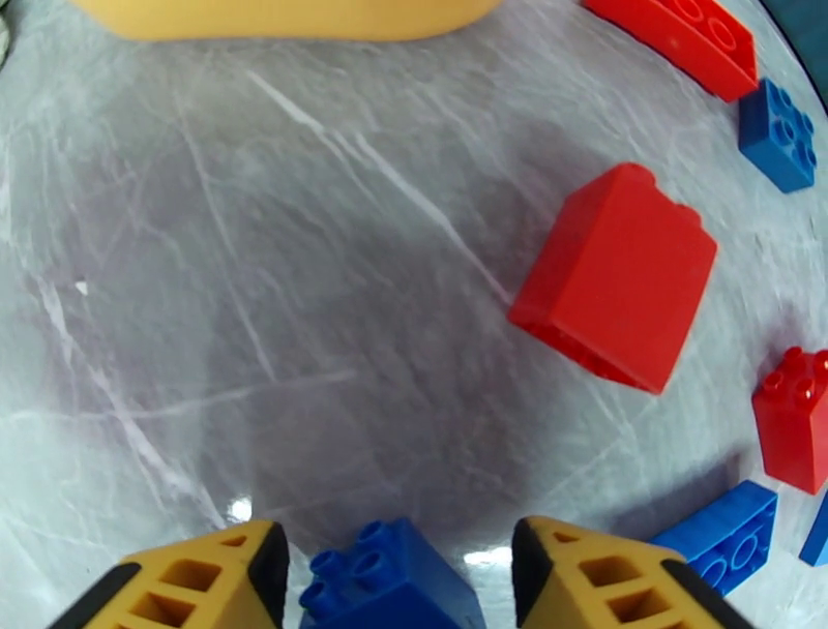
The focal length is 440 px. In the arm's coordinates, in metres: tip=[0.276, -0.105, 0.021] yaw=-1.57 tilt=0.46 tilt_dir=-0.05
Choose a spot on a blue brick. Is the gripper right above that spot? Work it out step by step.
Blue brick: at (388, 586)
Going straight down, the gripper lands at: (411, 537)
Gap right in the image ≈ -0.005 m
Gap up in the image ≈ -0.006 m
Image right, in the arm's axes = (cos(yaw), sin(yaw)) = (cos(-1.57), sin(-1.57)) = (0.001, -1.000)
Image up, in the arm's axes = (-sin(yaw), cos(yaw)) = (1.000, 0.001)
Move = gap right × image right + gap up × image up = -0.005 × (0.001, -1.000) + (-0.006) × (1.000, 0.001) = (-0.006, 0.005) m
Goal = tip + move = (0.276, -0.105) + (-0.006, 0.005) = (0.270, -0.100) m
Distance to move = √((-0.006)² + 0.005²) = 0.008 m
Lined up (within 0.02 m)? 0.008 < 0.02, so yes
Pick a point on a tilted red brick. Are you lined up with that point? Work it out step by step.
Tilted red brick: at (616, 277)
Going straight down, the gripper lands at: (411, 537)
Gap right in the image ≈ 0.039 m
Gap up in the image ≈ 0.058 m
Image right, in the arm's axes = (cos(yaw), sin(yaw)) = (cos(-1.57), sin(-1.57)) = (0.001, -1.000)
Image up, in the arm's axes = (-sin(yaw), cos(yaw)) = (1.000, 0.001)
Move = gap right × image right + gap up × image up = 0.039 × (0.001, -1.000) + 0.058 × (1.000, 0.001) = (0.058, -0.039) m
Goal = tip + move = (0.276, -0.105) + (0.058, -0.039) = (0.334, -0.144) m
Distance to move = √(0.058² + (-0.039)²) = 0.070 m
Lined up (within 0.02 m)? 0.070 ≥ 0.02, so no
